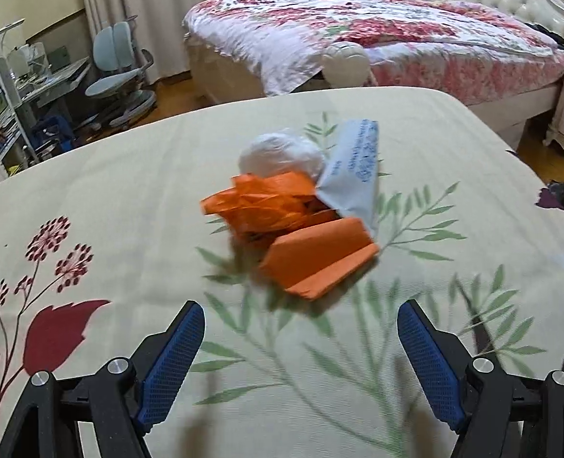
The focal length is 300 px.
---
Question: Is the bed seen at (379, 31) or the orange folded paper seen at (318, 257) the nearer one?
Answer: the orange folded paper

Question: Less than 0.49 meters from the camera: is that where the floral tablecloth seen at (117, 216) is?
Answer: yes

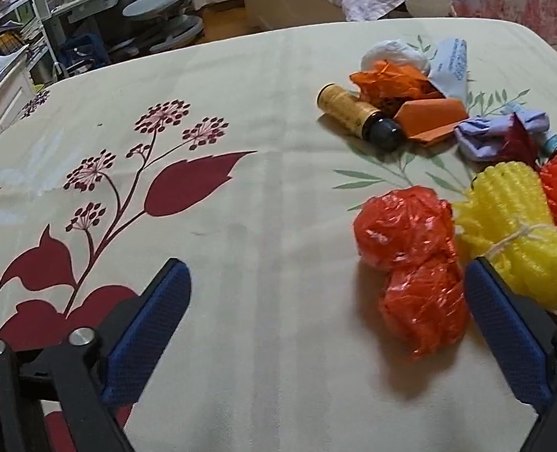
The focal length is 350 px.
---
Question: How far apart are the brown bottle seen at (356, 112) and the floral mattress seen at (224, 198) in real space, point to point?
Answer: ~0.106 meters

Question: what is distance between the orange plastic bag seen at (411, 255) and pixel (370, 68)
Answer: ~0.199 meters

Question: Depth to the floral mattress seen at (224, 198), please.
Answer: ~0.228 meters

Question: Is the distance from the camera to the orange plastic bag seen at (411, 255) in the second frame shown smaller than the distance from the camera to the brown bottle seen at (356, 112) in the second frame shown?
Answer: yes

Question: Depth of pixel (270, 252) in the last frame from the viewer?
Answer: ~0.196 meters

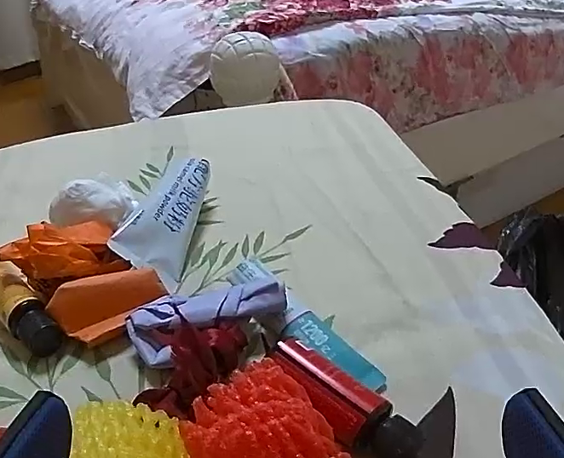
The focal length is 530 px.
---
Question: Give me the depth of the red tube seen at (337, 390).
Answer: ~0.194 meters

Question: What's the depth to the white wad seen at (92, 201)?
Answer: ~0.283 meters

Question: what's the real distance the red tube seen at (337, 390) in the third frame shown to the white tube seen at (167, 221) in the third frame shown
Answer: ~0.144 meters

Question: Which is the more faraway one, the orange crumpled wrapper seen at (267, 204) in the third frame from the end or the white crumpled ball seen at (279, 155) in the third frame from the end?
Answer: the white crumpled ball

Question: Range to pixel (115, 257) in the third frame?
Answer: ~0.267 meters

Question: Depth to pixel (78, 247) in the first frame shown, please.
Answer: ~0.196 meters

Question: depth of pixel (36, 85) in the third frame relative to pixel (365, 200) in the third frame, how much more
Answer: ~2.189 meters

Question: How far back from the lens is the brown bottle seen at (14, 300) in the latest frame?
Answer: ~0.237 meters

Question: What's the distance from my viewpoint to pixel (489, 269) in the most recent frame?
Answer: ~0.289 meters

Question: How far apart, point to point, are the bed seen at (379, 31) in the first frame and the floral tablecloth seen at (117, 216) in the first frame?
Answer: ~0.664 meters

